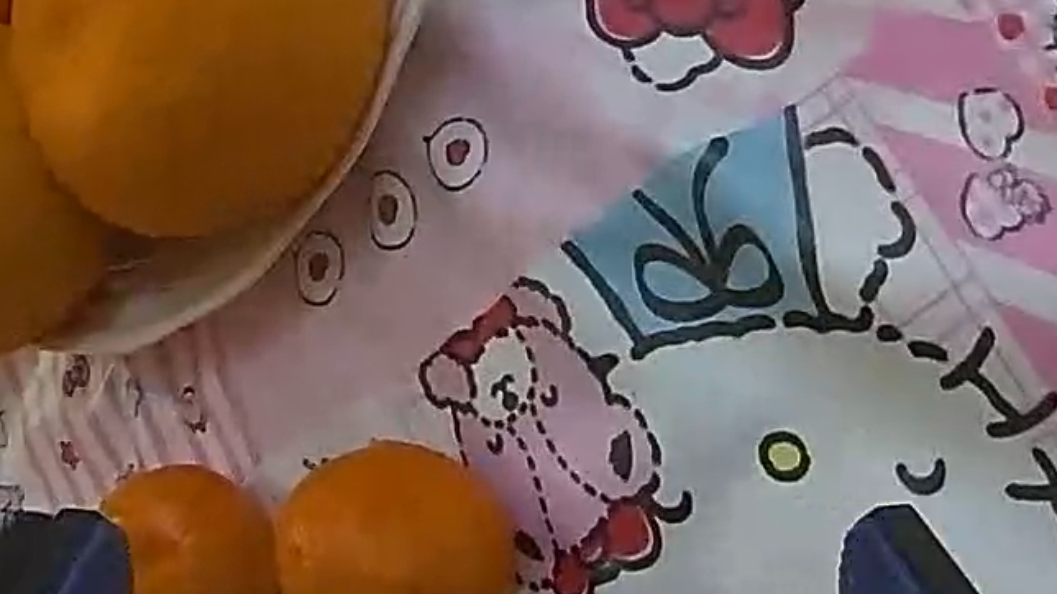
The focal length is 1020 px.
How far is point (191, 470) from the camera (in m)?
0.222
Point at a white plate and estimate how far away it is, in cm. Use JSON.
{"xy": [174, 279], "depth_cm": 22.9}
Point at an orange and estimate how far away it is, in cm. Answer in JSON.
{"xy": [393, 547], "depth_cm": 17.3}
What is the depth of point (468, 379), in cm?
20.7
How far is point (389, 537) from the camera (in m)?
0.174
